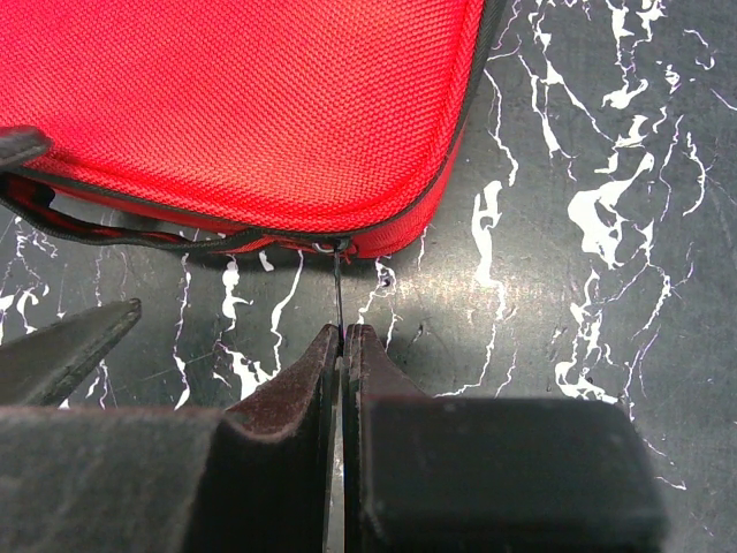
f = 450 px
**Question:** How far is the spot at (282, 353) from me, looking through this camera in centimeters? Digits only.
**Answer:** 22.7

**Question:** Which sits further from the lens, the spot at (686, 533) or the spot at (116, 307)?
**Answer:** spot at (116, 307)

**Question:** At what distance from the camera does the spot at (578, 40) appear in centimeters? Digits only.
**Answer:** 22.6

**Question:** Say how far the spot at (701, 31) is from the spot at (578, 40). Use centimeters. Digits only.
**Answer:** 5.8

**Question:** Tell me the distance from the viewpoint to the spot at (701, 31). Use centimeters. Digits only.
**Answer:** 22.0

**Question:** For the log: distance between the spot at (538, 267) and the spot at (495, 220) in centimeters? Digits only.
**Answer:** 3.1

**Question:** What is the depth value of the spot at (538, 267) in centimeters? Digits only.
**Answer:** 21.8

